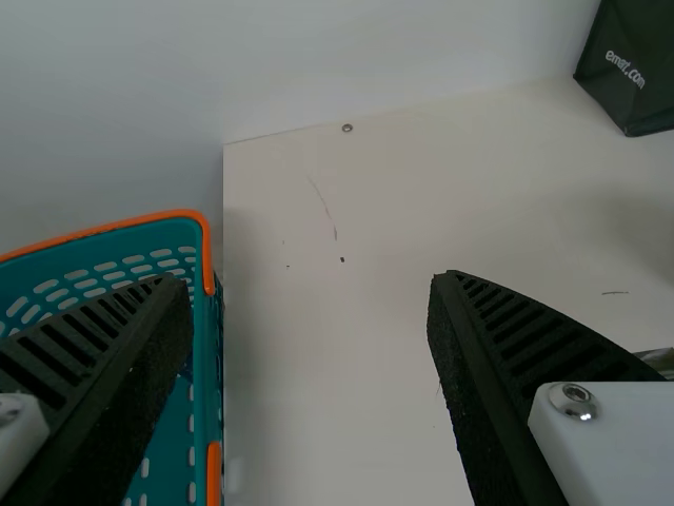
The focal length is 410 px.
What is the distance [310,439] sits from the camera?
33.8cm

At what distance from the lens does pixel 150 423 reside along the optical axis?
9.3cm

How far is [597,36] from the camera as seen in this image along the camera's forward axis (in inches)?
19.39

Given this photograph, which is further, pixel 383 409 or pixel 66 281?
pixel 66 281

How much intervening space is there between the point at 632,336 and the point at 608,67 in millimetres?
334

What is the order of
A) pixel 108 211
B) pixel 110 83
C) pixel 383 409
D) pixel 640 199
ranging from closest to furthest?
1. pixel 383 409
2. pixel 640 199
3. pixel 110 83
4. pixel 108 211

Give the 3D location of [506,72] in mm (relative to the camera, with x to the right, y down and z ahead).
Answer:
(222, -229, 536)

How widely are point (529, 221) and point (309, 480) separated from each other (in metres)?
0.324

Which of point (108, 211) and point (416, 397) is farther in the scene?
point (108, 211)

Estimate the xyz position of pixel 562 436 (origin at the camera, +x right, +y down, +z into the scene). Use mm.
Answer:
(34, 29, 62)

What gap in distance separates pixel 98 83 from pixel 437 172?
40.7cm

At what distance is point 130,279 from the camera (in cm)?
50.2

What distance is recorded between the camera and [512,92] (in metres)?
0.544

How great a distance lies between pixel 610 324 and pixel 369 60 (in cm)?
38.3

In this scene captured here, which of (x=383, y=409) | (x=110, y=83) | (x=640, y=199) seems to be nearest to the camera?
(x=383, y=409)

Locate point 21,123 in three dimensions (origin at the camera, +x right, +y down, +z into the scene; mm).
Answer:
(-384, -149, 495)

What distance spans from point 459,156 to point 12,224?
0.651 m

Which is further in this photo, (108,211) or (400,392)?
(108,211)

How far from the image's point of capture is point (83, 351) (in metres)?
0.084

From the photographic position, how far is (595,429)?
62mm

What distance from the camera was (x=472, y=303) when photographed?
10.3cm

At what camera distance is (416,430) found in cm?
33.1

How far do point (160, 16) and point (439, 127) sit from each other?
34.2cm
